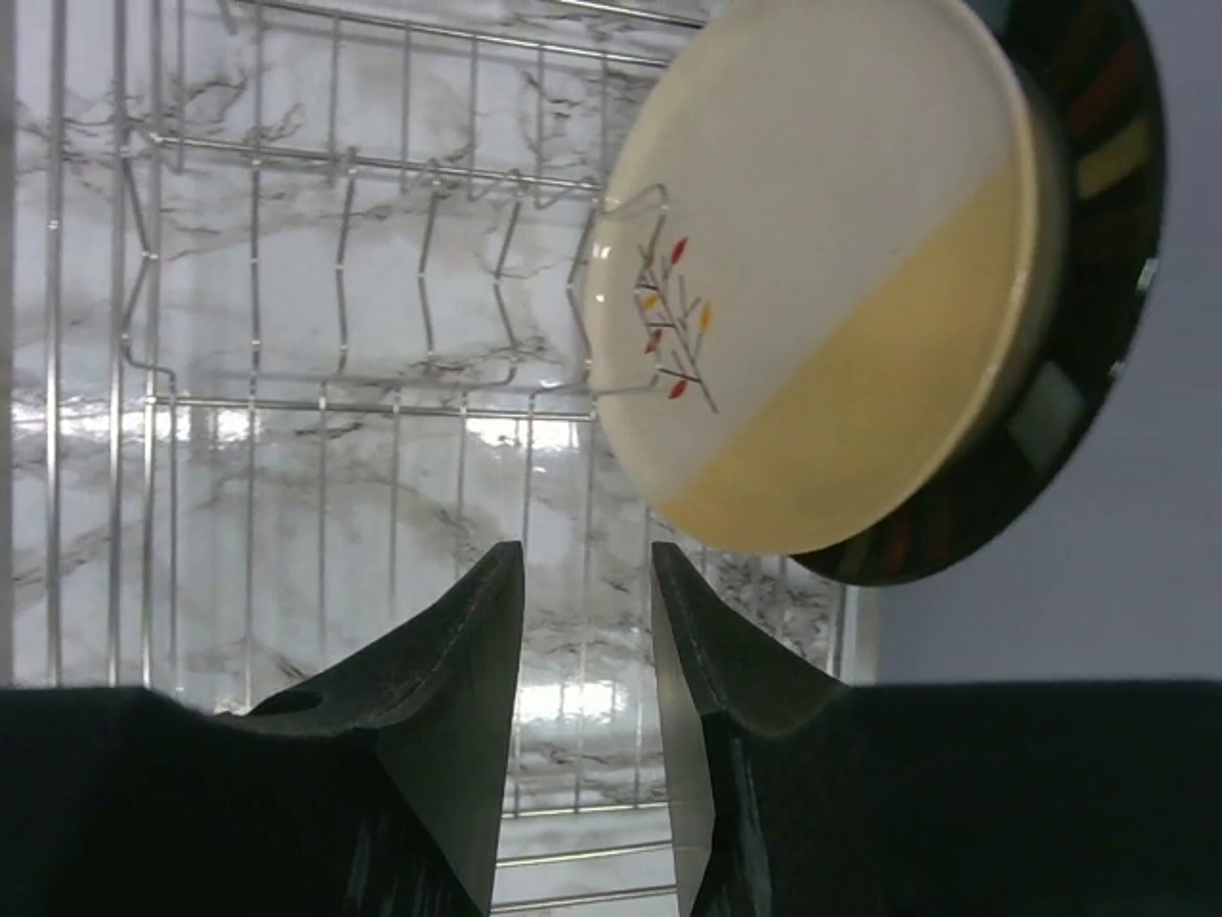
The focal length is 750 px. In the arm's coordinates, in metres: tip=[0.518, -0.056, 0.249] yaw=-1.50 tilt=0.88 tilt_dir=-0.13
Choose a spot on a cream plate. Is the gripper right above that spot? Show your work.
Cream plate: at (812, 323)
Going straight down, the gripper lands at: (497, 495)
Error right in the picture ≈ 0.100 m
Error up in the picture ≈ 0.065 m
Picture right, in the arm's axes = (cos(yaw), sin(yaw)) = (cos(-1.50), sin(-1.50)) = (0.071, -0.997)
Picture up, in the arm's axes = (-sin(yaw), cos(yaw)) = (0.997, 0.071)
Move = error right × picture right + error up × picture up = 0.100 × (0.071, -0.997) + 0.065 × (0.997, 0.071) = (0.072, -0.095) m
New position = tip + move = (0.518, -0.056) + (0.072, -0.095) = (0.590, -0.151) m
Distance to move = √(0.072² + (-0.095)²) = 0.119 m
Lined up (within 0.02 m)? 0.119 ≥ 0.02, so no
